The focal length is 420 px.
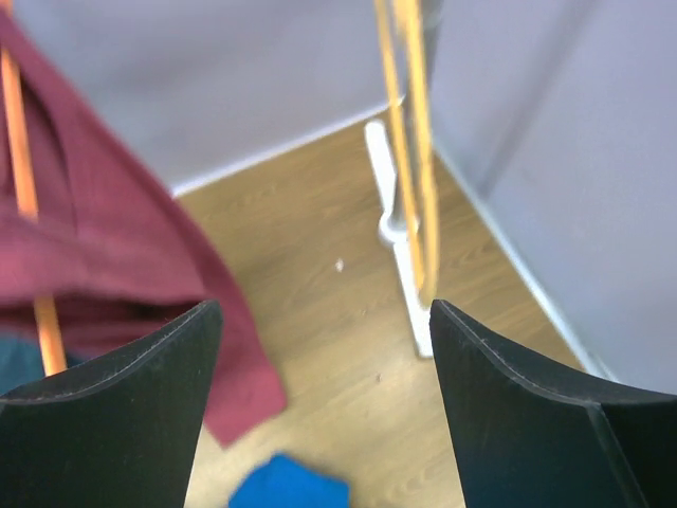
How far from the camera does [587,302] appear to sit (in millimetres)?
544

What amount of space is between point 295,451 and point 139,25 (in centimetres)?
51.4

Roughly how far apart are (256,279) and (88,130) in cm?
29.7

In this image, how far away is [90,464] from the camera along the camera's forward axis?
0.238 feet

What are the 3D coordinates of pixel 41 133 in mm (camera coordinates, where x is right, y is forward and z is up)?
(-244, 334, 100)

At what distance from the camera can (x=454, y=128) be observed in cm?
67.9

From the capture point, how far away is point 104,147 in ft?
1.23

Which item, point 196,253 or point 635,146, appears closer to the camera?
point 635,146

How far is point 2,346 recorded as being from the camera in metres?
0.35

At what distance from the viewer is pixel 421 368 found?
54.5 cm

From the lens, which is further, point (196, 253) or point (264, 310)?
point (264, 310)

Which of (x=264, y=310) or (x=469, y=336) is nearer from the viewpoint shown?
(x=469, y=336)

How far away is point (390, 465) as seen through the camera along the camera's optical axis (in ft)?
1.65

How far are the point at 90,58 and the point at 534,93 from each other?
49.5 centimetres

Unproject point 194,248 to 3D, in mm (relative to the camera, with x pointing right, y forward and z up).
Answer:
(-173, 488, 9)

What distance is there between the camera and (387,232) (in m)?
0.59

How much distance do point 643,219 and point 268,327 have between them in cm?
45.6

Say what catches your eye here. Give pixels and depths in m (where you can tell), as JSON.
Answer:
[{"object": "hanger", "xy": [407, 138]}, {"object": "table", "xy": [307, 238], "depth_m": 0.623}]
